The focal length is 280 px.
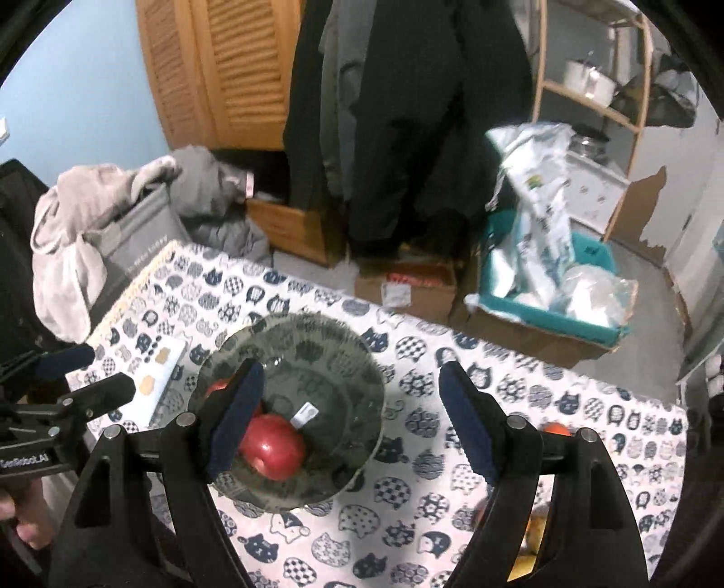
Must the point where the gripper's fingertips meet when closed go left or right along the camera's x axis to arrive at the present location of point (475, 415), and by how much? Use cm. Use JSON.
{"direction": "right", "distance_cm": 3.9}

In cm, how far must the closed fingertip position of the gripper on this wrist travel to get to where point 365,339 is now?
25.0

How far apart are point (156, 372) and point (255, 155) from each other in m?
0.846

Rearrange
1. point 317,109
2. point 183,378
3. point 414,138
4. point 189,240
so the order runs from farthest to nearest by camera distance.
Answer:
point 189,240 → point 317,109 → point 414,138 → point 183,378

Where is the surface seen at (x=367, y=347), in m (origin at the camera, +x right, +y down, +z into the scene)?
(0.023, 0.072, 0.366)

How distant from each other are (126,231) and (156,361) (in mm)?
293

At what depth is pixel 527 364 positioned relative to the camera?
1.032ft

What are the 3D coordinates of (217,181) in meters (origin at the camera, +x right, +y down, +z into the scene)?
(-0.397, -0.335, 0.723)

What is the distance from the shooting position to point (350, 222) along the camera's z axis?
0.578 meters

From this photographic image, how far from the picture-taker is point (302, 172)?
0.592 m

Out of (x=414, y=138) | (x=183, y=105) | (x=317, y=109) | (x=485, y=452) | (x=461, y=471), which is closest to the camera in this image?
(x=485, y=452)

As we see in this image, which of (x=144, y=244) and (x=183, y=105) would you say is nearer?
(x=144, y=244)

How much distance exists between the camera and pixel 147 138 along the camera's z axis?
0.794 metres

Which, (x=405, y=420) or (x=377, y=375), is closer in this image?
(x=405, y=420)

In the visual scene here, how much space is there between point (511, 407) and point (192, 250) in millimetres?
620

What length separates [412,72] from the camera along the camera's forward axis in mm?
342

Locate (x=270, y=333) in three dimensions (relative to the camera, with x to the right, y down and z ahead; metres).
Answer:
(-0.116, 0.059, 0.398)

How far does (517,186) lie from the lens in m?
0.369

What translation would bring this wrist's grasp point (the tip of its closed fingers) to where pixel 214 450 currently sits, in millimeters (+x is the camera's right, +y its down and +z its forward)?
(-40, 9, -66)

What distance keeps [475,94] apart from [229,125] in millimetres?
692

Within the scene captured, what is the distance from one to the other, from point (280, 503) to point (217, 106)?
3.146 ft

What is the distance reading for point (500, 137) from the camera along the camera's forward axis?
342 mm

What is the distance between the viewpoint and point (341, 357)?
36.6 centimetres

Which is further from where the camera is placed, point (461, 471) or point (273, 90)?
point (273, 90)

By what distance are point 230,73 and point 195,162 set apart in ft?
0.955

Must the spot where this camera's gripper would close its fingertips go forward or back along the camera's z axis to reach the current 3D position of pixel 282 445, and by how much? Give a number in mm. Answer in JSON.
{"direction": "forward", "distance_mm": 117}

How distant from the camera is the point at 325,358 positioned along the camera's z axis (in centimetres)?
36.9
